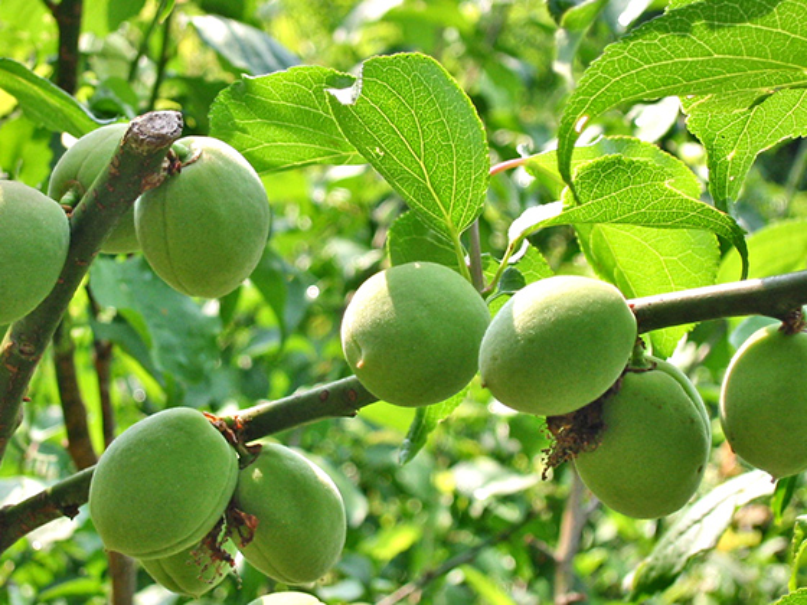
From this vantage point, how far off is the unripe green plum at (205, 221) in cm? Answer in JSON. Answer: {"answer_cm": 32.2}
Please estimate how far the green leaf at (644, 200) lies from the spot at pixel (538, 327). I need it in cm. Answer in JSON. Answer: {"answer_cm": 5.0}
Checking: how far is the green leaf at (644, 200) from my camera right now in cm? Answer in JSON. Answer: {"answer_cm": 33.0}
Could you estimate how far the plum fruit cluster at (541, 375) is from the camera in cm? Answer in JSON. Answer: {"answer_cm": 29.9}
How much distance lies between the spot at pixel (303, 406) and the unripe green plum at (205, 221), point to point in cm? Answer in JSON. Answer: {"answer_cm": 4.9}
